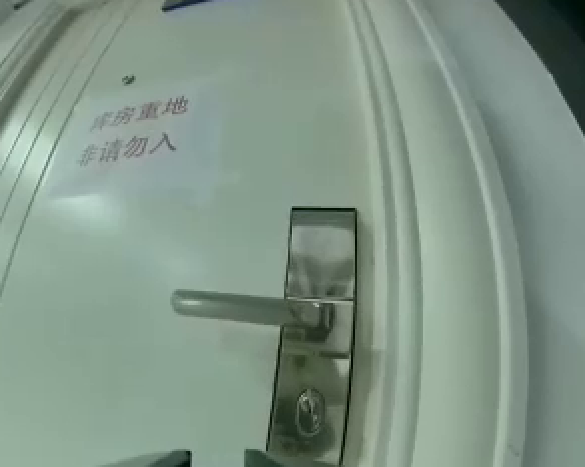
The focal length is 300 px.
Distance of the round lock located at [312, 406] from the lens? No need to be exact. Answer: Approximately 25 cm.
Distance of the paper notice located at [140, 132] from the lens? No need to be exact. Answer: Approximately 44 cm.
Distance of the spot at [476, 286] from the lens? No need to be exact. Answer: Approximately 26 cm.
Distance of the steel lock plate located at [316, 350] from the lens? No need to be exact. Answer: Approximately 28 cm.
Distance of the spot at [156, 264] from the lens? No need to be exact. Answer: Approximately 33 cm.
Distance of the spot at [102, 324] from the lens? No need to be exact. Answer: Approximately 30 cm.
